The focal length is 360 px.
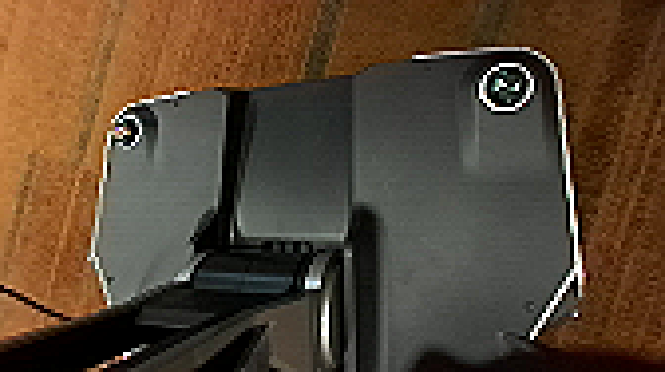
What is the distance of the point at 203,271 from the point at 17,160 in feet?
3.30

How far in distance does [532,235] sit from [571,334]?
0.36 metres

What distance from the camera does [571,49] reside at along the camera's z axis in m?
0.61

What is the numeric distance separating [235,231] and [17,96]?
3.352ft

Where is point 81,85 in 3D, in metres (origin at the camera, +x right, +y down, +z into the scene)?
(-0.680, -0.274, 0.969)

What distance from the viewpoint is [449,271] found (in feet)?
1.24

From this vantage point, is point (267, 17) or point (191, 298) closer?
point (191, 298)

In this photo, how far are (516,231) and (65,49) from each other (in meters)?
1.21

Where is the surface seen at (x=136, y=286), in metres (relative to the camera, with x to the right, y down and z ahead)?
(-0.281, 0.146, 0.514)

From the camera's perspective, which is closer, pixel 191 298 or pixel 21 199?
pixel 191 298

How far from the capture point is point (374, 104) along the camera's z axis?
43.2 centimetres

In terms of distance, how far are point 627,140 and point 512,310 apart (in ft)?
1.39

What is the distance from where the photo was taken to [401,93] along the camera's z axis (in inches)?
16.72

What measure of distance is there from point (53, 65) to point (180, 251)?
2.906 ft

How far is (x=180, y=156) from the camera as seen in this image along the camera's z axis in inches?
20.50

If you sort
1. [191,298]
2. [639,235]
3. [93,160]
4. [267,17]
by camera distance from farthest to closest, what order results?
[93,160] → [267,17] → [639,235] → [191,298]

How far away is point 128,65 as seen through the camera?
0.91 metres

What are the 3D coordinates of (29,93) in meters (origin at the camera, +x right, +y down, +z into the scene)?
(-0.878, -0.271, 1.038)

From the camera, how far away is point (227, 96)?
0.51m

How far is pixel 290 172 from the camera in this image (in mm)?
490

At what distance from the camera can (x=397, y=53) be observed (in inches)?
27.57

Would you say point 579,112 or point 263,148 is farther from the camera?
point 579,112

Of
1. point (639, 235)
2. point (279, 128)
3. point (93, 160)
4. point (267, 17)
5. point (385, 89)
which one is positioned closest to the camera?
point (385, 89)
